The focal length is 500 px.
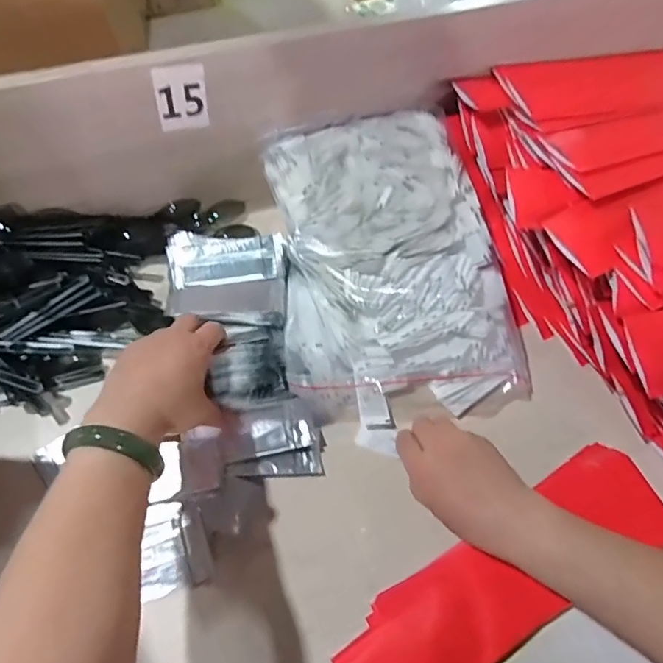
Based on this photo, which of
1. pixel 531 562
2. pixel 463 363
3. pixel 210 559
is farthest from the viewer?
pixel 463 363

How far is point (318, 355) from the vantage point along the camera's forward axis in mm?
491

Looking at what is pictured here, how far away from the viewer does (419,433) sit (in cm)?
46.0

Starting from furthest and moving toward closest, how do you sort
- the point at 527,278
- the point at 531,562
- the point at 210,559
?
the point at 527,278
the point at 210,559
the point at 531,562

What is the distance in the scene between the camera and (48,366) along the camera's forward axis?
52.4 cm

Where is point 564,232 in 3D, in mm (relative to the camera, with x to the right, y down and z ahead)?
(247, -106, 534)

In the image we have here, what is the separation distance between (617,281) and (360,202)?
10.38 inches

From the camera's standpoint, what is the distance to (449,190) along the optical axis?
1.811 feet

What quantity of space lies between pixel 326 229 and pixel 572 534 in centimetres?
34.6

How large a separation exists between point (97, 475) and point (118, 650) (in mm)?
93

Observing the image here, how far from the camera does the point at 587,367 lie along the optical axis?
0.551 meters

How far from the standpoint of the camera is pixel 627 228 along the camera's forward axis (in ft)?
1.601

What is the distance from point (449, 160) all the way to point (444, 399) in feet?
0.894

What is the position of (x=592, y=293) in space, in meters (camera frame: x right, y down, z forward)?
(0.264, -0.039, 0.510)

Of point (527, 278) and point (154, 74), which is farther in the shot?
point (527, 278)

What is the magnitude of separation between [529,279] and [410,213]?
0.172 m

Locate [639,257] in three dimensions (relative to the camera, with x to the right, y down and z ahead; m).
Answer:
(0.295, -0.072, 0.482)

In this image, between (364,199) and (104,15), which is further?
(104,15)

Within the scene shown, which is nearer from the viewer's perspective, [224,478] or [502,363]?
[224,478]

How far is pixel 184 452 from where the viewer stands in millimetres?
466

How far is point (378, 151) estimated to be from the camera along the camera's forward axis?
0.566 metres

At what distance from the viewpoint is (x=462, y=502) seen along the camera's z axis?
1.355 ft

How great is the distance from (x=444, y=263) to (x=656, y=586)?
320 mm
